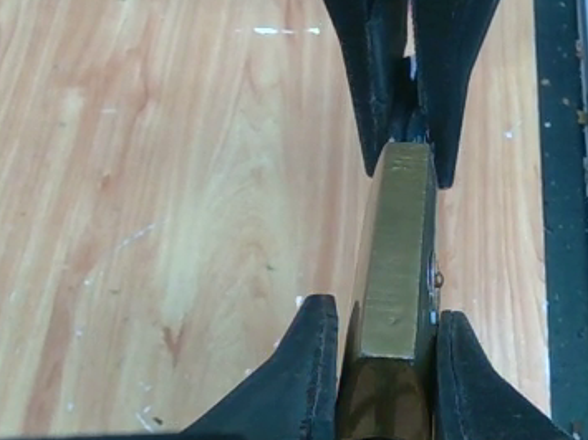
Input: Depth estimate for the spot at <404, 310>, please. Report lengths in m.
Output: Somewhere near 0.109 m.
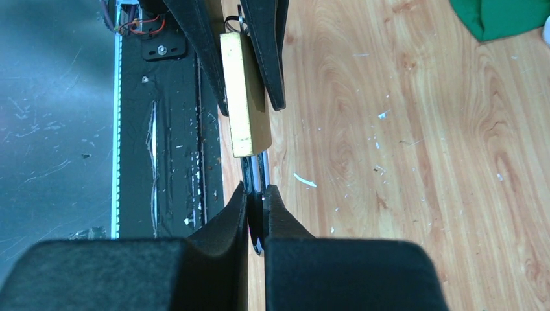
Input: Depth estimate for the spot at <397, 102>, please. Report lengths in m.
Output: Somewhere near 0.374 m.
